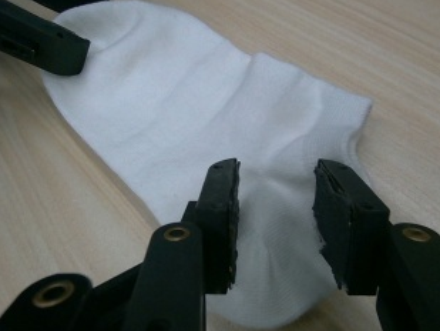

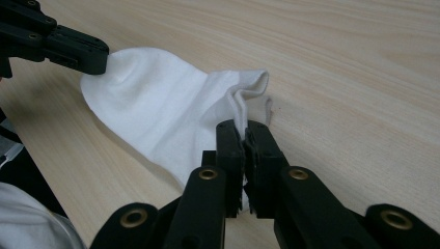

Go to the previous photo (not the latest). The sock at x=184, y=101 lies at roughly 13.9 cm from the camera.
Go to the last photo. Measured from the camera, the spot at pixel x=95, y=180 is 18.2 cm away.
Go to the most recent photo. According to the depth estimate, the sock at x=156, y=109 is 17.6 cm from the camera.
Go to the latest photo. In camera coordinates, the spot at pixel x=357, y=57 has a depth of 17.1 cm.
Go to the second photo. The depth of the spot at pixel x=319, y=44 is 18.6 cm.
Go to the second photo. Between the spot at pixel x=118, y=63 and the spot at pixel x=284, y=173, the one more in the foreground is the spot at pixel x=284, y=173.
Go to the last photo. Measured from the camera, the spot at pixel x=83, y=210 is 17.2 cm away.
